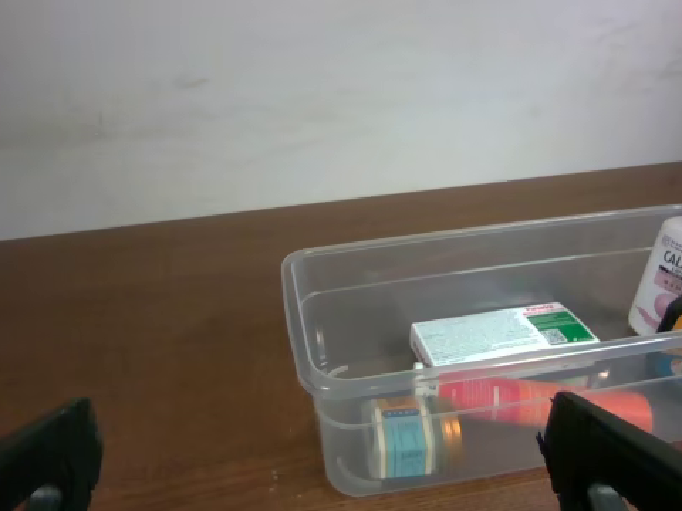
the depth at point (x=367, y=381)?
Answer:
21 centimeters
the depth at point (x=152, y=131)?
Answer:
54 centimeters
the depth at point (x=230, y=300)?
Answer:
44 centimeters
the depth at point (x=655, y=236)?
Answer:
36 centimeters
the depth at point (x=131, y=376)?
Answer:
35 centimeters
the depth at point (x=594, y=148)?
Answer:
68 centimeters
